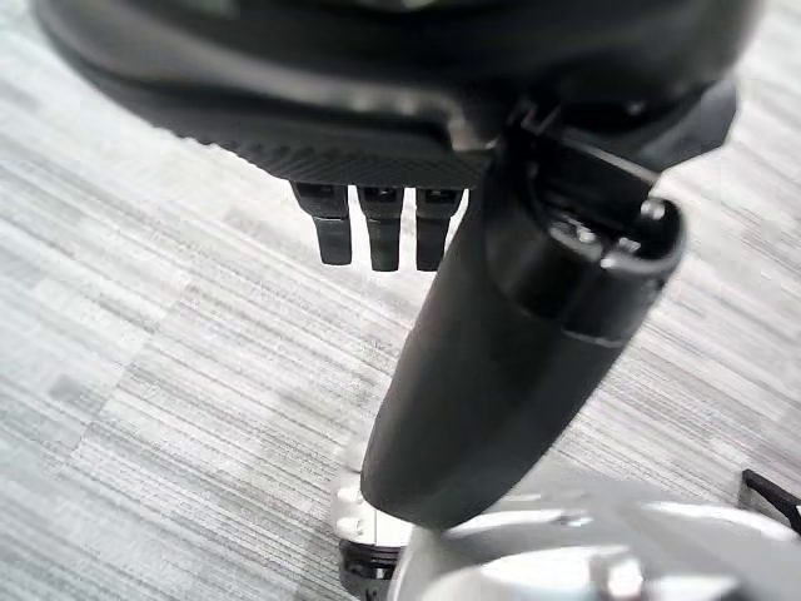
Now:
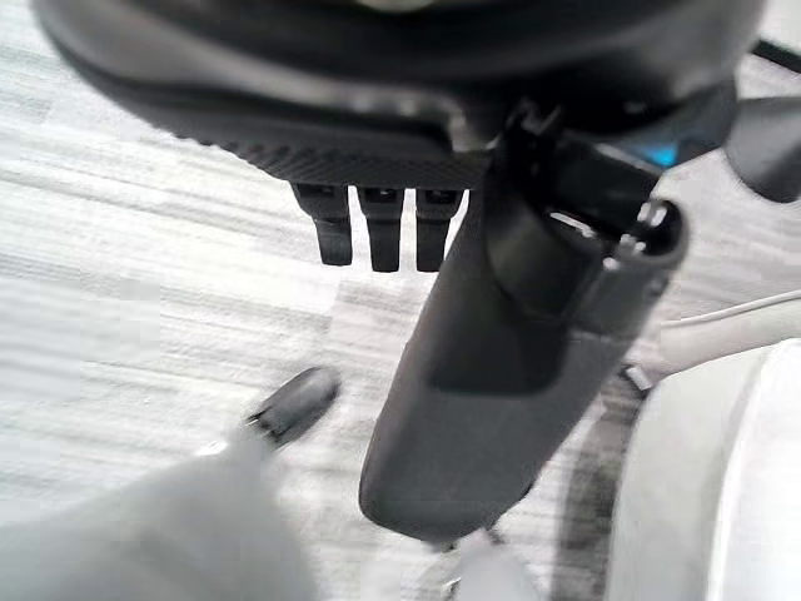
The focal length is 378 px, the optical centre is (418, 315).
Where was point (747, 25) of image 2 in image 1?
on the gripper
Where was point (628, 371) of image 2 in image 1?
[779, 493]
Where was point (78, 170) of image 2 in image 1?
hidden
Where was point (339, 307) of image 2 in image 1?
hidden
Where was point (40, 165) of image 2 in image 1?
hidden
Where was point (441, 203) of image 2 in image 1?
on the gripper
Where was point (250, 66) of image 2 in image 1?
on the gripper
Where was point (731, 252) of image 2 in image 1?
out of view
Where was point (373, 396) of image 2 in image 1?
hidden
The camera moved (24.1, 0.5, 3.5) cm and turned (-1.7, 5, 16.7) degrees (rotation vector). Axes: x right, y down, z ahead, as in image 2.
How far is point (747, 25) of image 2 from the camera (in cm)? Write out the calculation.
In image 1: it moves with the camera, so can't triangulate
Depth by eye ~ 4.5 cm
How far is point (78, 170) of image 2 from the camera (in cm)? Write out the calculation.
In image 1: hidden, so can't triangulate
Depth by eye ~ 52.9 cm
